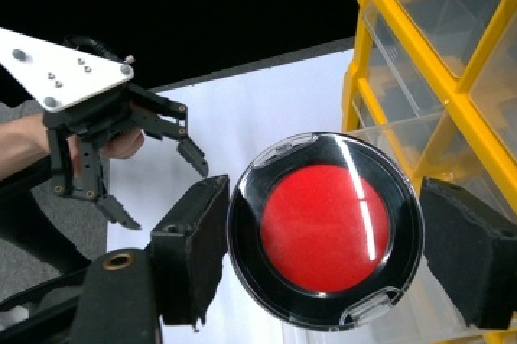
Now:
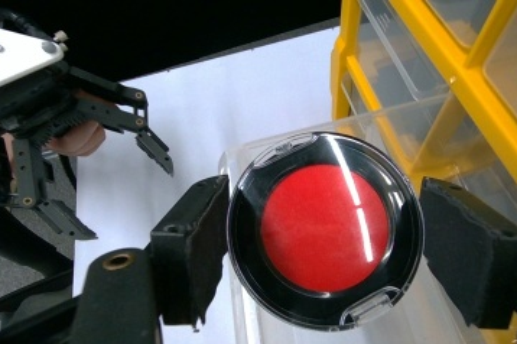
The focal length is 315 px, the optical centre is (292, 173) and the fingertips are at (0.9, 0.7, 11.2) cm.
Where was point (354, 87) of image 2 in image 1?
[364, 104]
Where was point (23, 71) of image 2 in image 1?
[104, 88]
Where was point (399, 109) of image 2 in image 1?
[403, 123]
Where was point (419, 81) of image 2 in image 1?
[420, 101]
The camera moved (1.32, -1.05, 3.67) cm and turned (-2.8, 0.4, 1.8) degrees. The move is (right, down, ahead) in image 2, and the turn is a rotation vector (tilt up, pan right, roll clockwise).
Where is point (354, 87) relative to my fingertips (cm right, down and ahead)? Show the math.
In image 1: (364, 104)
Lens distortion: small
Corrected for the turn = (364, 104) rotated by (2.8, -0.4, -1.8) degrees = (360, 86)
Shift in x = 360 − 354 = 6 px, too small to triangulate
Depth ≈ 27.5 cm
Right of the camera = (x − centre x) × depth ÷ focal length = (354 − 292) × 27.5 ÷ 315 = 5.4 cm
Down from the camera = (y − centre y) × depth ÷ focal length = (87 − 173) × 27.5 ÷ 315 = -7.5 cm
Offset = (right, down, depth) − fingertips = (5.4, -7.5, 27.5) − (0.9, 0.7, 11.2) = (4.5, -8.2, 16.3) cm
Would the fingertips close on that exact spot? no
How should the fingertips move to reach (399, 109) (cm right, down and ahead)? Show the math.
In image 1: (403, 123)
Lens distortion: small
Corrected for the turn = (403, 123) rotated by (2.8, -0.4, -1.8) degrees = (400, 104)
Shift in y = 104 − 109 = -5 px, too small to triangulate
Depth ≈ 15.5 cm
Right of the camera = (x − centre x) × depth ÷ focal length = (399 − 292) × 15.5 ÷ 315 = 5.3 cm
Down from the camera = (y − centre y) × depth ÷ focal length = (109 − 173) × 15.5 ÷ 315 = -3.1 cm
Offset = (right, down, depth) − fingertips = (5.3, -3.1, 15.5) − (0.9, 0.7, 11.2) = (4.4, -3.8, 4.3) cm
Would the fingertips close on that exact spot? no
